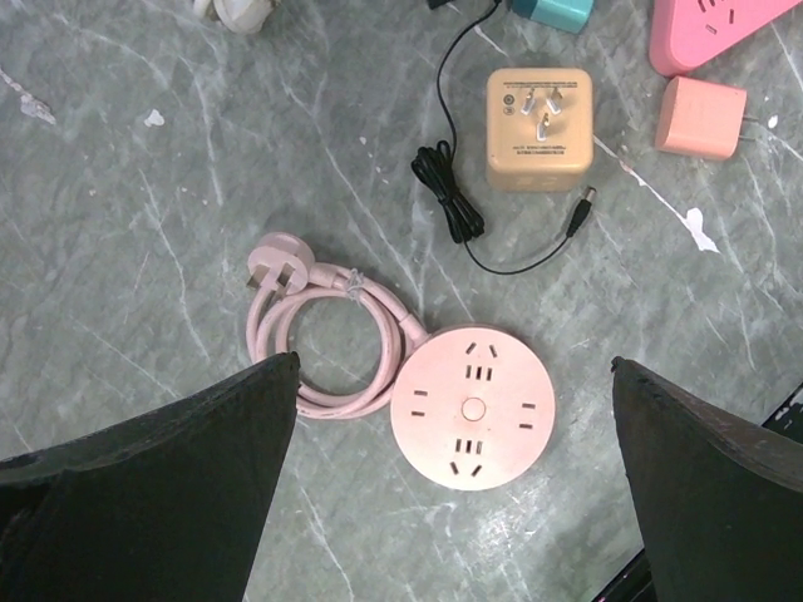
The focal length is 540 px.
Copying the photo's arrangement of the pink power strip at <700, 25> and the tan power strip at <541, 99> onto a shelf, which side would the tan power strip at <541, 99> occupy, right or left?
Left.
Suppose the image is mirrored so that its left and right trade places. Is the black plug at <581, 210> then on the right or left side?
Left.
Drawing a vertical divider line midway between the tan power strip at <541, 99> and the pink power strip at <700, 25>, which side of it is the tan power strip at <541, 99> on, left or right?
Left.
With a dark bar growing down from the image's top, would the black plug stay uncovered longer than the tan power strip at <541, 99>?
Yes.
